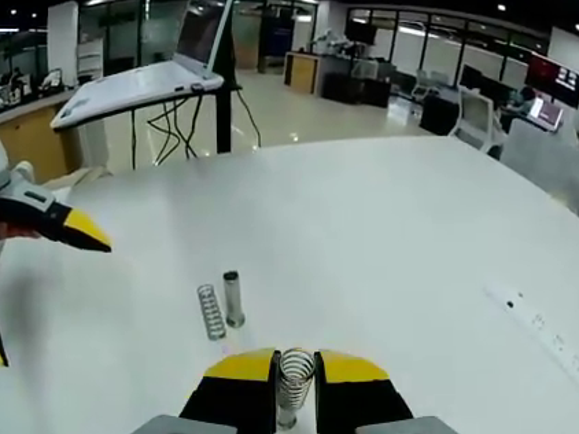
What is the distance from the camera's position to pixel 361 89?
481.5 cm

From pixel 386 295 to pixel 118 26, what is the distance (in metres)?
6.816

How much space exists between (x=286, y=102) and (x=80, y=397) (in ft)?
15.441

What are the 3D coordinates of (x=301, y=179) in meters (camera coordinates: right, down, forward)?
(0.019, -0.061, 0.469)

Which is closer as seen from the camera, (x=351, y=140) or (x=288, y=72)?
(x=351, y=140)

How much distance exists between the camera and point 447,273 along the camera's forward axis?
309mm

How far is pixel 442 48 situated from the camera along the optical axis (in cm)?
470.2

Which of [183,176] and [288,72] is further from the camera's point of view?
[288,72]

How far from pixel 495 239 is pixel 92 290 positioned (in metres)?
0.552

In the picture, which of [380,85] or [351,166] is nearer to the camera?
[351,166]

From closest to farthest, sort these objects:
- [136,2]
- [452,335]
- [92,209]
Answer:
[452,335] < [92,209] < [136,2]

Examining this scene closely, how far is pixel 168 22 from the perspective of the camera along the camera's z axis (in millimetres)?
4641

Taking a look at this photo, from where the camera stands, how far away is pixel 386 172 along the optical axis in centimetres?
53.3

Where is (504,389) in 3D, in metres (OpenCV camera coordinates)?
(0.201, 0.159, 0.179)

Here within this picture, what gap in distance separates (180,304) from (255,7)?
6.702 m

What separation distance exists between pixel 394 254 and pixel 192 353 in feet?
0.817

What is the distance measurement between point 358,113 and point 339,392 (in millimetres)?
4699

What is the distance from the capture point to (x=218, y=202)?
39.1 cm

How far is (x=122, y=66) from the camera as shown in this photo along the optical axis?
4762mm

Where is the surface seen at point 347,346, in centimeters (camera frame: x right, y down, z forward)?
(5.0, 11.0, 22.6)

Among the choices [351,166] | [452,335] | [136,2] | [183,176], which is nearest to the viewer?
[452,335]

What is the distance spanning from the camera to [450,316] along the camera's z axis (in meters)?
0.256

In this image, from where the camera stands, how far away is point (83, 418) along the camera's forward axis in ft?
0.449
